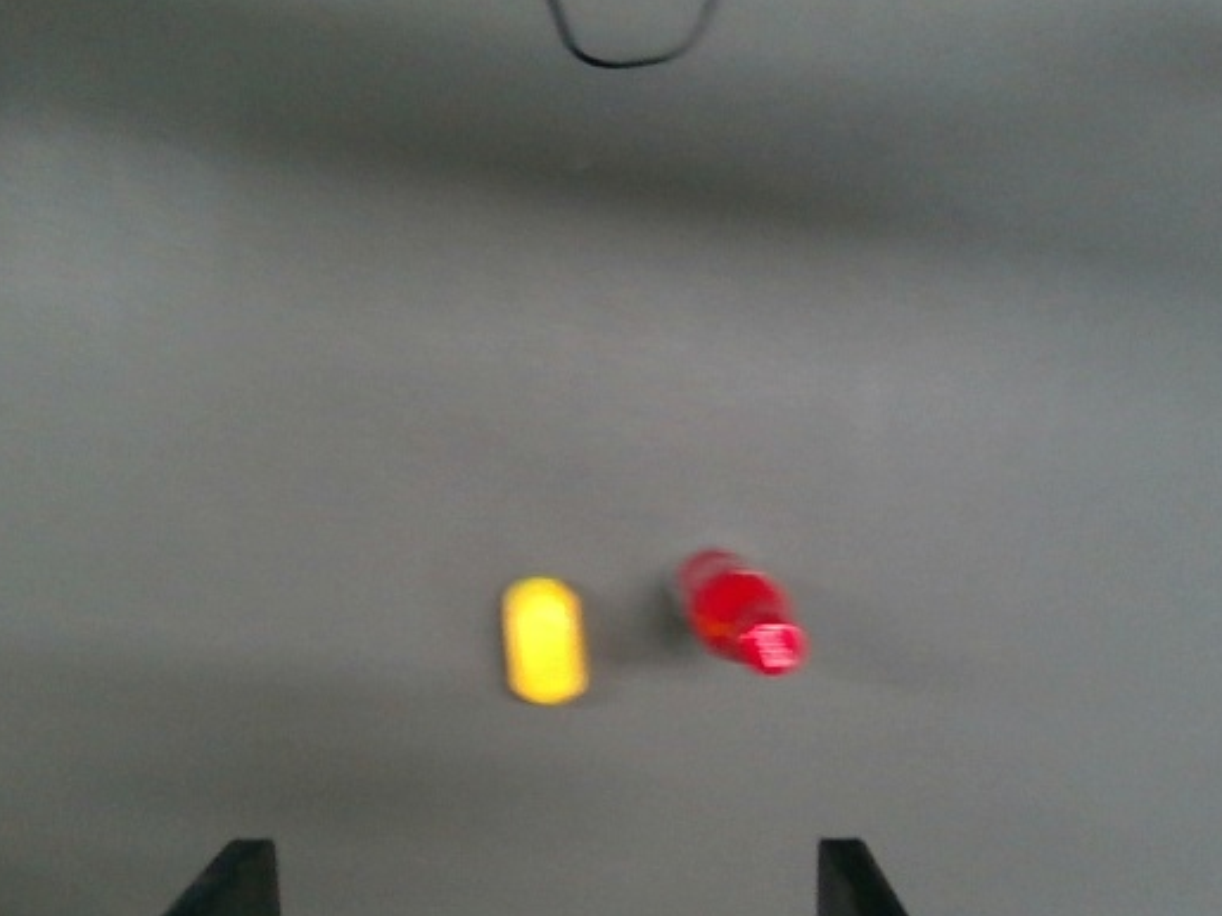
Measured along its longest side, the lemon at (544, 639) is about 3.2 inches.
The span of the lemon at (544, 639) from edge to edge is 2.0 inches.
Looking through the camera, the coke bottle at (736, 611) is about 18.0 inches away.
